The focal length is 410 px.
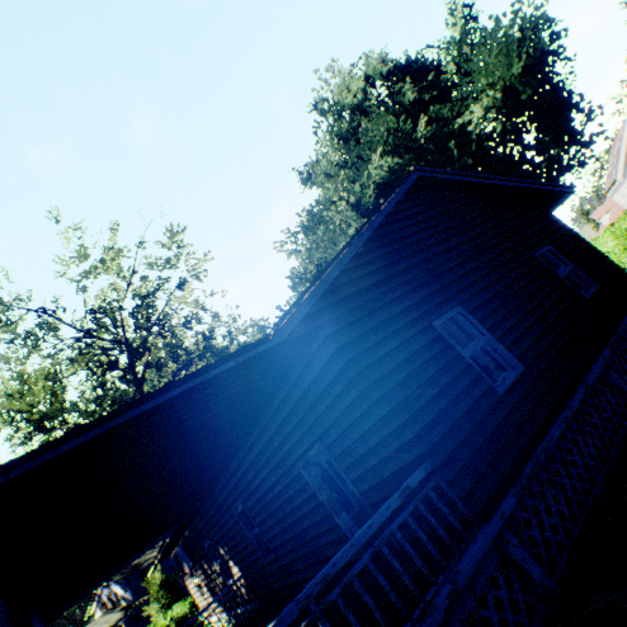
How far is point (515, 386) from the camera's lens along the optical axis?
23.5 feet

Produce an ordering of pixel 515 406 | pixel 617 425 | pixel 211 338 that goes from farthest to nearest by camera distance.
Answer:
pixel 211 338 > pixel 617 425 > pixel 515 406

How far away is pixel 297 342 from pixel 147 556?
6352cm

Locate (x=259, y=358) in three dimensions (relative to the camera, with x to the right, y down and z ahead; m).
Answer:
(-0.76, 0.63, 5.59)

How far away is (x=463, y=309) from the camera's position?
8017mm

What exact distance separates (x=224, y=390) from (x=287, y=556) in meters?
6.71

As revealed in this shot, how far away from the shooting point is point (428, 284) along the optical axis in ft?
26.5

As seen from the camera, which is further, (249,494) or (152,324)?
(152,324)

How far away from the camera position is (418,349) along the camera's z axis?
682cm

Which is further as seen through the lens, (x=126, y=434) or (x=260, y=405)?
(x=260, y=405)

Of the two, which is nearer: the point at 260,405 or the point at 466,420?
the point at 466,420

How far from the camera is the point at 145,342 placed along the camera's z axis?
77.1 feet

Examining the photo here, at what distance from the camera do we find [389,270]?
7.89m

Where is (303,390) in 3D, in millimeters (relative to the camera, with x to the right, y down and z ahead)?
(-184, 1358, 7133)

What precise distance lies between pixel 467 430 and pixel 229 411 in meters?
3.71

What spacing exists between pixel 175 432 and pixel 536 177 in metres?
32.8

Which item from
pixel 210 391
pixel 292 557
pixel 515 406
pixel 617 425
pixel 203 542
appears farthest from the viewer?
pixel 203 542

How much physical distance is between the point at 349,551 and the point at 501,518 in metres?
2.14

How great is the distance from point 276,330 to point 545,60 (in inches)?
1208

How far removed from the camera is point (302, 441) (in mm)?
7733

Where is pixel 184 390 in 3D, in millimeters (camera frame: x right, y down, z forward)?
(-1394, 831, 4290)

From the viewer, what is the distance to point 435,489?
18.8ft

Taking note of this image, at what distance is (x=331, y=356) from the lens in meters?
6.30
